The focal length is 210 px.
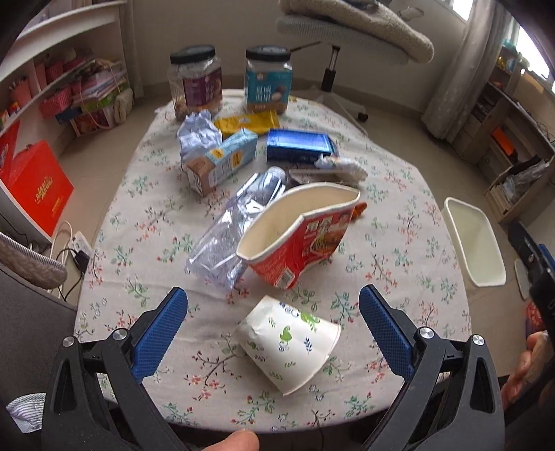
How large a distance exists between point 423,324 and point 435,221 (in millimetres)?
208

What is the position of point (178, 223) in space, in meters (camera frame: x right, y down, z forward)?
(-0.128, -0.008, 0.269)

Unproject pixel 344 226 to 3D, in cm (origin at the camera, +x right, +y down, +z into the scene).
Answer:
(7.7, -0.4, 22.1)

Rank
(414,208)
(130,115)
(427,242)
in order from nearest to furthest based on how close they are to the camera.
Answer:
(427,242), (414,208), (130,115)

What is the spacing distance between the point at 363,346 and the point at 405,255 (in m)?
0.154

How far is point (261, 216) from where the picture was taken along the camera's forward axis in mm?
186

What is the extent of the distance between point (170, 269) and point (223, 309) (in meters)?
0.081

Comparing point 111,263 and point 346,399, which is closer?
point 346,399

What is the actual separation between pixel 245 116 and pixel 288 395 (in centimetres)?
46.1

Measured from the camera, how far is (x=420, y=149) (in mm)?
983

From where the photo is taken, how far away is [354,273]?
256 millimetres

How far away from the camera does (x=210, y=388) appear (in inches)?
6.64

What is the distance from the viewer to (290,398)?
17.1 cm

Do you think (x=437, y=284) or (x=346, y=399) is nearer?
(x=346, y=399)

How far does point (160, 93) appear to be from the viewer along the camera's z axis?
101.1 centimetres

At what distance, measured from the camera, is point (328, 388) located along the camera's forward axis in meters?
0.179

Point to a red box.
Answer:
(33,184)

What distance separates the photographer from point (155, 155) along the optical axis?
0.337 m
